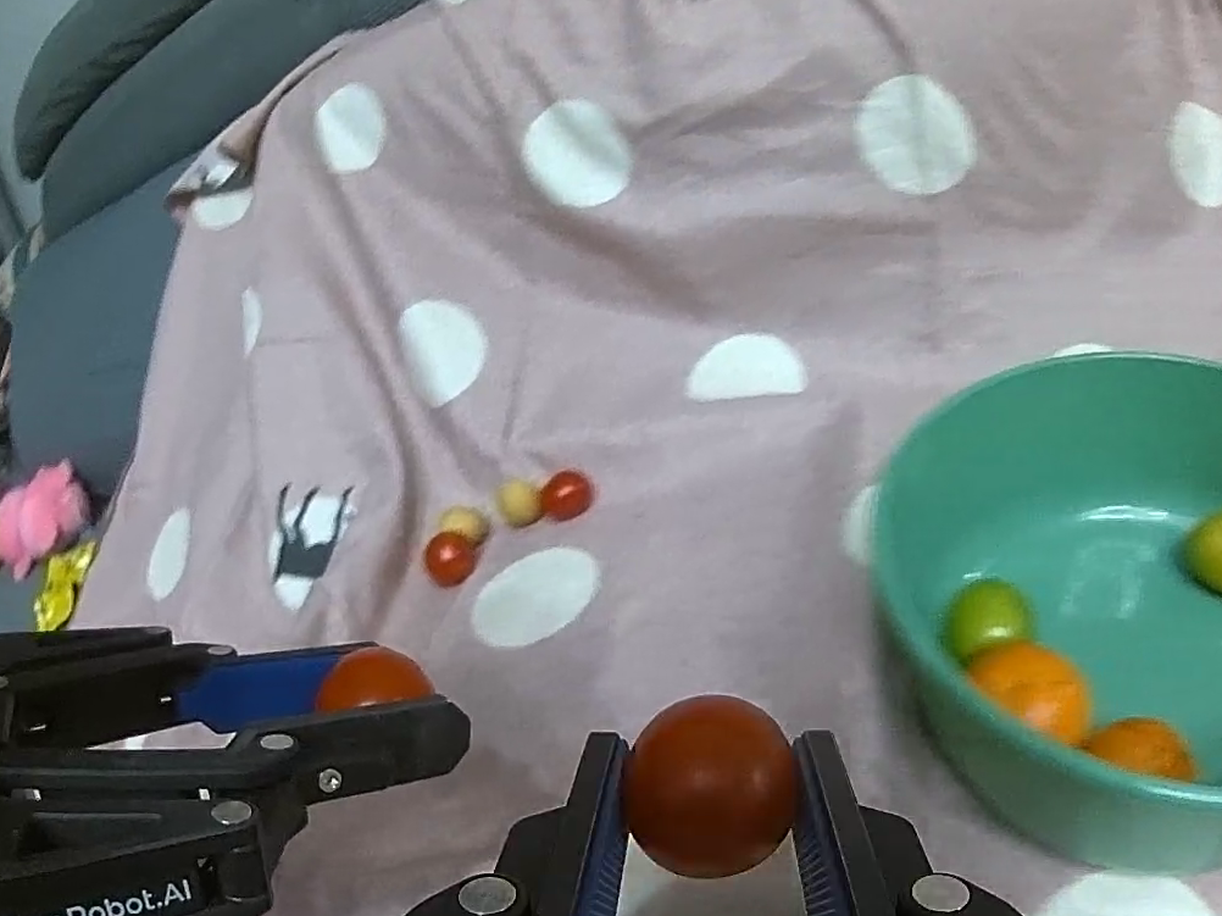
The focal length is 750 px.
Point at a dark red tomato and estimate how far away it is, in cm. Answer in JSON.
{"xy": [710, 777], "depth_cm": 10.7}
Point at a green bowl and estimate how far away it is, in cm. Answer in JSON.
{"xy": [1068, 475], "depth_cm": 29.2}
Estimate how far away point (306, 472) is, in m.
0.427
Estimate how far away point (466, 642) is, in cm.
36.1
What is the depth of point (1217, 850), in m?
0.156
